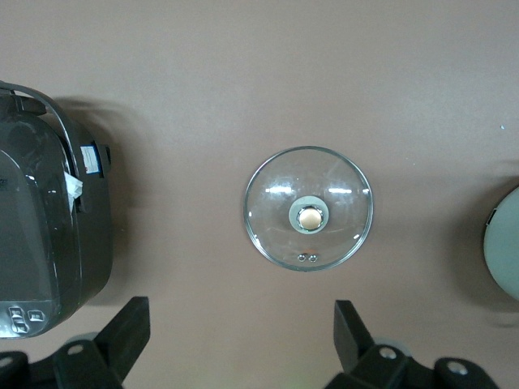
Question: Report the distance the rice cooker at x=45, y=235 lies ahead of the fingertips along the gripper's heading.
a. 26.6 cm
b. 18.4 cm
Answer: a.

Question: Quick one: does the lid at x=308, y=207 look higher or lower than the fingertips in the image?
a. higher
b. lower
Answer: a.

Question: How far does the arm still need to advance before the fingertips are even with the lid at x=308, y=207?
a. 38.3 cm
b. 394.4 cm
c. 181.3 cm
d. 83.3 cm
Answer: a.

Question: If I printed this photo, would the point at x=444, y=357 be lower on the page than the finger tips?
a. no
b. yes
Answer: b.

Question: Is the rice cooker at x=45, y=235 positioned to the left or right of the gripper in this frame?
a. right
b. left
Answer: b.

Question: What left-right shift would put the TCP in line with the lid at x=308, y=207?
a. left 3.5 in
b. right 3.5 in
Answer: b.

